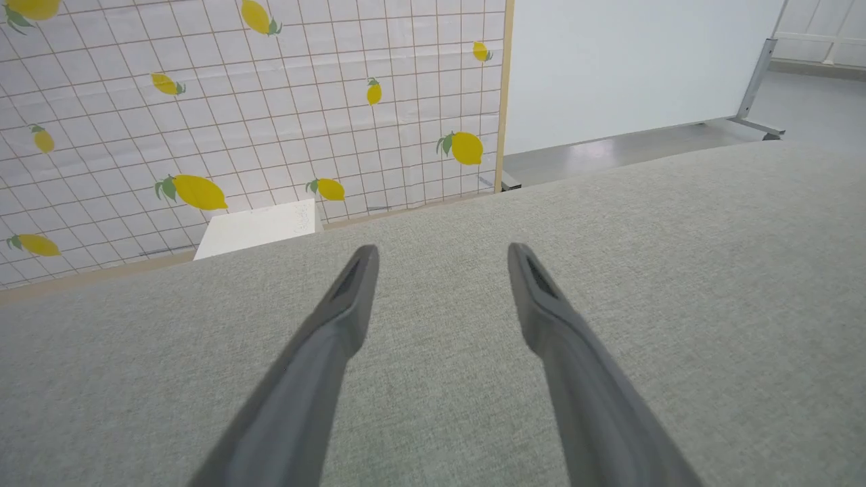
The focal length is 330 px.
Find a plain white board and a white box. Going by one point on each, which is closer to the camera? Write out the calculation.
Plain white board: at (629, 60), depth ≈ 101.3 cm
White box: at (260, 227), depth ≈ 67.6 cm
Comparison: 67.6 < 101.3
Answer: white box
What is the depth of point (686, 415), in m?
0.132
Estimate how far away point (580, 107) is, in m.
1.054
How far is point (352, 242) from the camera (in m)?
0.255
